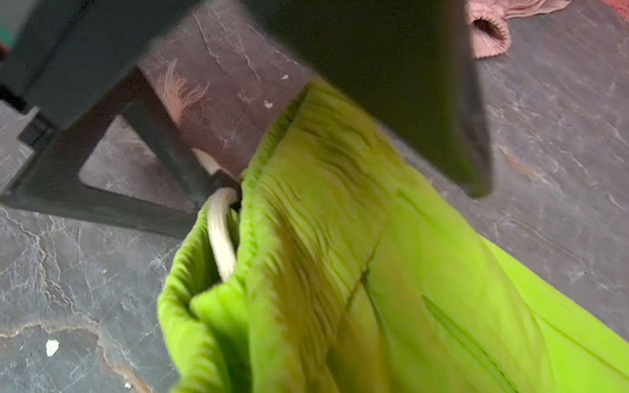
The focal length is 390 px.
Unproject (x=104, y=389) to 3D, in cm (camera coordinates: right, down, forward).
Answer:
(-9.2, 7.9, 15.8)

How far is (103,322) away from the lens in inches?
6.69

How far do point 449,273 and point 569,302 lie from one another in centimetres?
7.9

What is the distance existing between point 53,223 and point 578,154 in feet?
1.161

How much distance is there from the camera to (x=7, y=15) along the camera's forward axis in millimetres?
45

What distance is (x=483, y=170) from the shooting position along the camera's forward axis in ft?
0.292

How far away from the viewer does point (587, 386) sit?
22.7 cm

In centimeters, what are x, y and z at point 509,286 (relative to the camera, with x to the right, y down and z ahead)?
(9.8, 4.4, 22.8)

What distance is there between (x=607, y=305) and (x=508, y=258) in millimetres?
65

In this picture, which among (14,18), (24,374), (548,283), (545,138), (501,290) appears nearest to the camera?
(14,18)

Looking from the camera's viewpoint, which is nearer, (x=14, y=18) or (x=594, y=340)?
(x=14, y=18)

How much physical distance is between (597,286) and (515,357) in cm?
9.0

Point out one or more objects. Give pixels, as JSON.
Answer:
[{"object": "waistband", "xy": [307, 194]}]

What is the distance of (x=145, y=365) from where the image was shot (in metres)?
0.168

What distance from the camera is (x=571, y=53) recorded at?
1.291ft

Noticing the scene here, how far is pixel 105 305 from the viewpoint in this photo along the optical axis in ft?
0.570

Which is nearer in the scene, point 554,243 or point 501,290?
point 501,290

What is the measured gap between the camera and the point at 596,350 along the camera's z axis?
237 mm
